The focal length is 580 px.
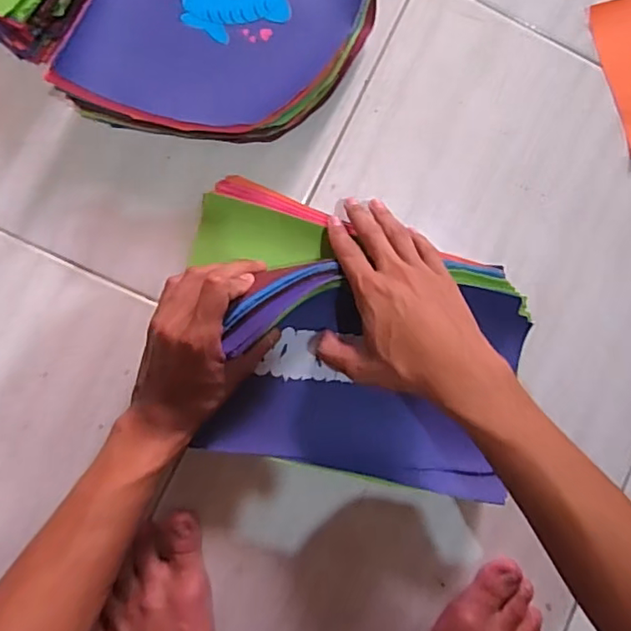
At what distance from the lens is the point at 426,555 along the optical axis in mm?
577

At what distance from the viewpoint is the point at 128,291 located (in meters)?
0.542

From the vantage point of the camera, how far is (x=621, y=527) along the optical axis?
0.377 m

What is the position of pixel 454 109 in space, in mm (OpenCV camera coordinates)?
(137, -204, 531)

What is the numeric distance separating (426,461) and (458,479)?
0.102 ft

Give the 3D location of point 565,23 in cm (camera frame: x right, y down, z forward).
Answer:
(25.1, -29.3, 52.0)

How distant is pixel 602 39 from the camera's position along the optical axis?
52.6 centimetres

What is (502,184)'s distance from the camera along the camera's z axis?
0.545 metres

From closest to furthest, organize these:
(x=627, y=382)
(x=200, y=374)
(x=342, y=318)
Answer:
(x=200, y=374) < (x=342, y=318) < (x=627, y=382)

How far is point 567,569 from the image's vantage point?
409 millimetres

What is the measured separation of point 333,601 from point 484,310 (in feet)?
0.986

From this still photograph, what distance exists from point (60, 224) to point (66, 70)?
0.456 ft

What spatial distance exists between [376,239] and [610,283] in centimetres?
26.0

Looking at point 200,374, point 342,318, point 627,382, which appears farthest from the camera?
point 627,382

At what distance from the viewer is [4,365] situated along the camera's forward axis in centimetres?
54.8

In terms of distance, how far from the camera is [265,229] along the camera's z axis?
20.36 inches

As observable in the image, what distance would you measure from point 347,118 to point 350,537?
390mm

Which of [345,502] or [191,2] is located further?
[345,502]

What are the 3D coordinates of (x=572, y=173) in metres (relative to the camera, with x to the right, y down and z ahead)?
(0.257, -0.144, 0.542)

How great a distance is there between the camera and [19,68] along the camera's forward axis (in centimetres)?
51.2

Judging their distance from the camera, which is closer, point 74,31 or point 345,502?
point 74,31

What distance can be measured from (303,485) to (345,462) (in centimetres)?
6.7

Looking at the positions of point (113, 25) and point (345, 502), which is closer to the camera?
point (113, 25)
